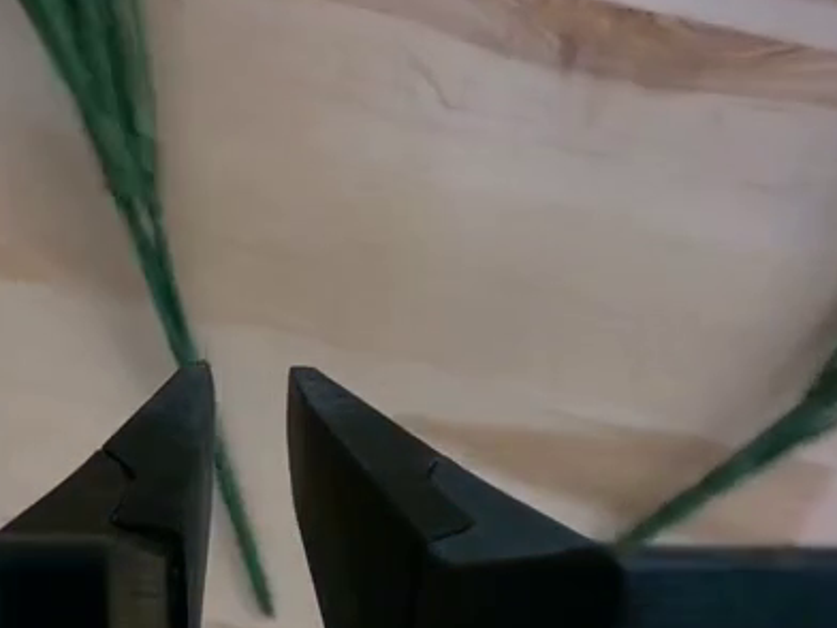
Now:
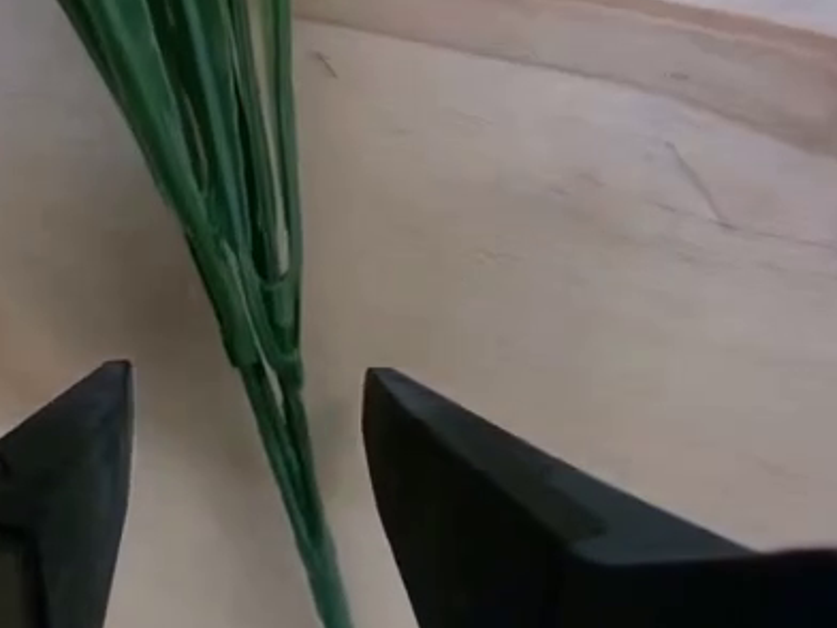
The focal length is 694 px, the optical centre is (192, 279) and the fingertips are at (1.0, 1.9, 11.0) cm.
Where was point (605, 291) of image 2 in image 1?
[373, 154]
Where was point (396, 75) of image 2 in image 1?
[223, 2]
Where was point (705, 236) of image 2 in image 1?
[435, 113]
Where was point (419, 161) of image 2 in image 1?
[243, 62]
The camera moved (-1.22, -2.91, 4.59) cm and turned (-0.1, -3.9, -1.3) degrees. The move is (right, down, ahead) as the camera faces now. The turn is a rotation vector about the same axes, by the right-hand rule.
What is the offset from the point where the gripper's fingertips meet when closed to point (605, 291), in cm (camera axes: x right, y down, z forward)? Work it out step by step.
Match in image 1: (373, 154)
Lens distortion: small
Without the rotation = (373, 154) rotated by (0.1, 3.9, 1.3) degrees = (427, 155)
Shift in x = 427 - 605 = -178 px
Pixels from centre = 427 - 192 = 235 px
Depth = (focal length * move right - pixels from centre * move ahead) / shift = (694 * (-1.22) - 235 * 4.59) / (-178) = (-846.68 - 1078.65) / (-178) = -1925.33 / (-178) = 10.8 cm
Right of the camera = (x - centre x) * depth / focal length = (605 - 192) * 10.8 / 694 = 6.4 cm
Down from the camera = (y - centre y) * depth / focal length = (291 - 279) * 10.8 / 694 = 0.2 cm
Offset = (right, down, depth) - fingertips = (6.4, 0.2, 10.8) - (1.0, 1.9, 11.0) = (5.4, -1.7, -0.2) cm
Would closing now pinch that exact spot? no
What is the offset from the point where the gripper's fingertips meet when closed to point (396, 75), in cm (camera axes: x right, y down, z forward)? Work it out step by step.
Match in image 1: (223, 2)
Lens distortion: small
Without the rotation = (223, 2) rotated by (0.1, 3.9, 1.3) degrees = (277, 0)
Shift in x = 277 - 396 = -119 px
Pixels from centre = 277 - 192 = 85 px
Depth = (focal length * move right - pixels from centre * move ahead) / shift = (694 * (-1.22) - 85 * 4.59) / (-119) = (-846.68 - 390.15) / (-119) = -1236.83 / (-119) = 10.4 cm
Right of the camera = (x - centre x) * depth / focal length = (396 - 192) * 10.4 / 694 = 3.1 cm
Down from the camera = (y - centre y) * depth / focal length = (75 - 279) * 10.4 / 694 = -3.1 cm
Offset = (right, down, depth) - fingertips = (3.1, -3.1, 10.4) - (1.0, 1.9, 11.0) = (2.1, -5.0, -0.6) cm
Would closing now pinch that exact spot? no
